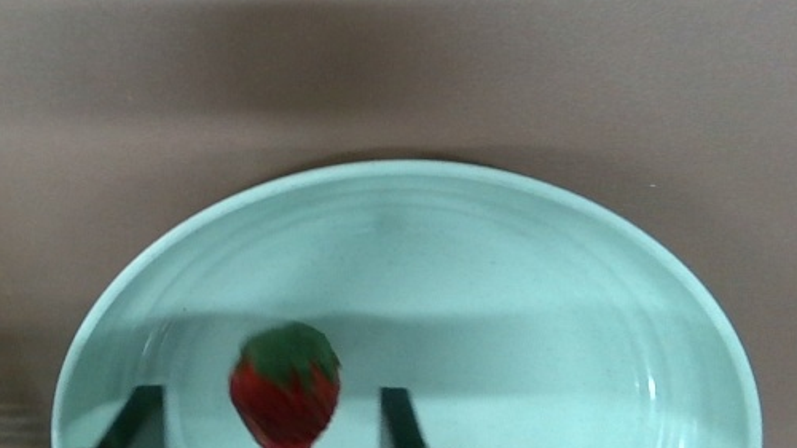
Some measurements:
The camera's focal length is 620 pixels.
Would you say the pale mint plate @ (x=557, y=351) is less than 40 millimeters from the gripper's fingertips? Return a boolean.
False
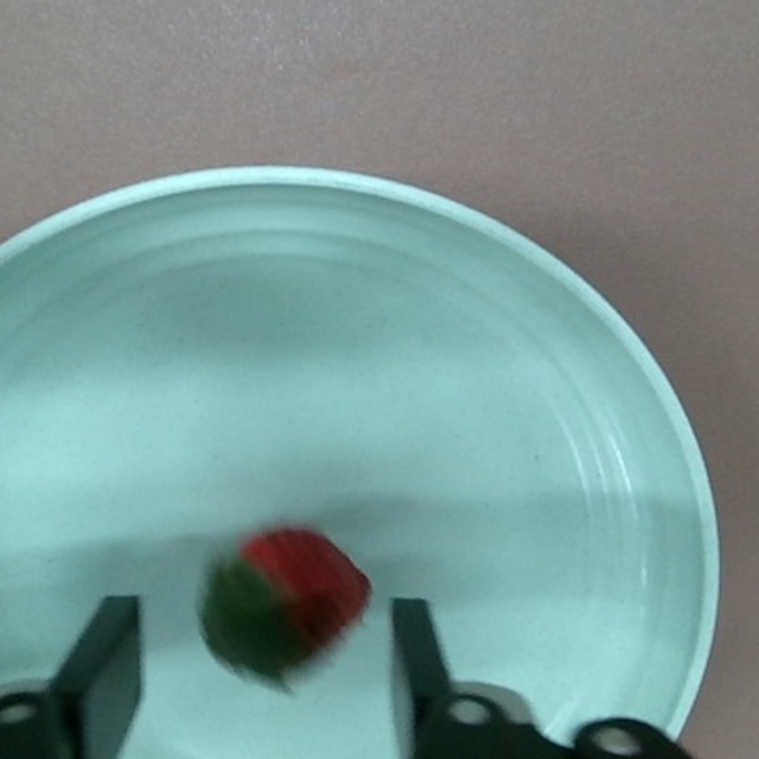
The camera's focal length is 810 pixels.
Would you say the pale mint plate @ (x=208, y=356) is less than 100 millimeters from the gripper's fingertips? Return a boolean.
True
